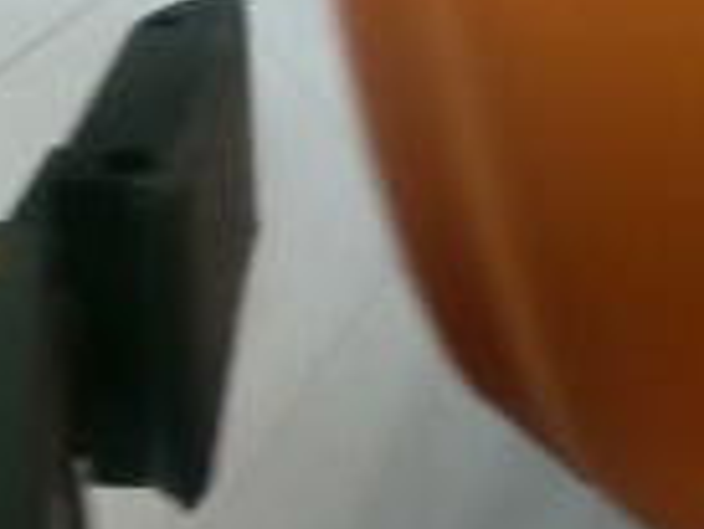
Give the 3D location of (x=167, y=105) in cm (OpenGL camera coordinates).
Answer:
(-1.6, 1.4, -9.7)

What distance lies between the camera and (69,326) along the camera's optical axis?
0.087 metres

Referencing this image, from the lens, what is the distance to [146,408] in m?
0.093

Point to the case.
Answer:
(675,79)

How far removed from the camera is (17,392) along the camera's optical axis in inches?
2.71

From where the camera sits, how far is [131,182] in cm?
8.6

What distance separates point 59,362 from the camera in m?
0.078

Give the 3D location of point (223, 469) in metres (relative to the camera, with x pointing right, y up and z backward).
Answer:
(-0.025, -0.039, -0.221)

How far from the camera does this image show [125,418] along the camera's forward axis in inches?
3.69

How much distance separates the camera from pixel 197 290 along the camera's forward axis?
9.3 cm

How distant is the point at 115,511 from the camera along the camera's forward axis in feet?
0.673
